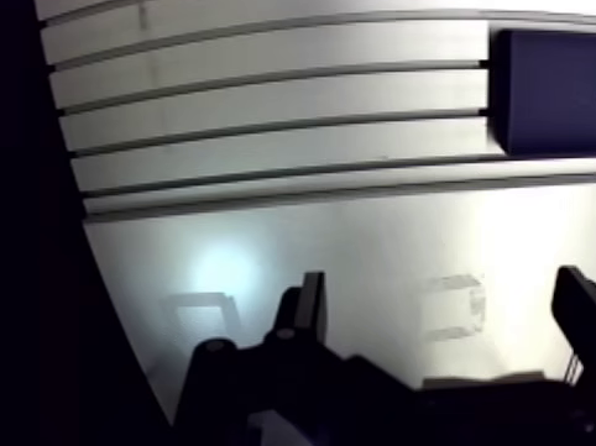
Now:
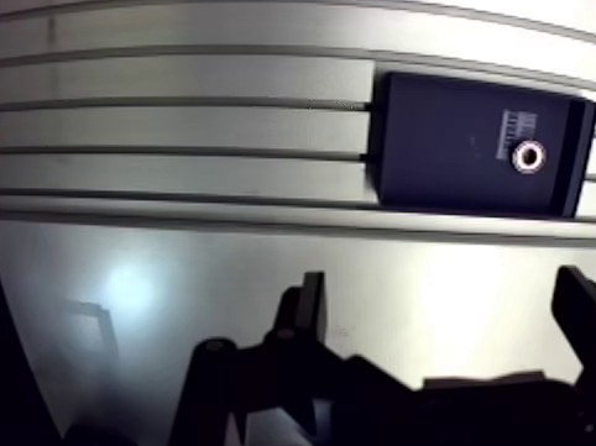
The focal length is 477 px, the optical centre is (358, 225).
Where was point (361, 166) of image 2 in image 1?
[483, 120]
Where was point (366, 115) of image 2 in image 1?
[484, 72]
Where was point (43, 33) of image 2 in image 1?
[135, 22]
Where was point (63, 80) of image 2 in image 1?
[161, 68]
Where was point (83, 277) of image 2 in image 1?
[201, 267]
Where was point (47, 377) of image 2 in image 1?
[160, 377]
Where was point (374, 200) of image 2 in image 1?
[498, 151]
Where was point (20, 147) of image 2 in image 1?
[116, 144]
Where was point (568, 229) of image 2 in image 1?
out of view
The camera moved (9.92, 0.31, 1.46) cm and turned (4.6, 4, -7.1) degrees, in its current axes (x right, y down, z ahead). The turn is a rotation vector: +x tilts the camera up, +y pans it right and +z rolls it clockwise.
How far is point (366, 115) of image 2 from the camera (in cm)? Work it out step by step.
Match in image 1: (484, 72)
Lens distortion: too large to triangulate
Depth ~ 43.9 cm
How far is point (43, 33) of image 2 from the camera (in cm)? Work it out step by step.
Match in image 1: (135, 22)
Lens distortion: too large to triangulate
Depth ~ 37.7 cm
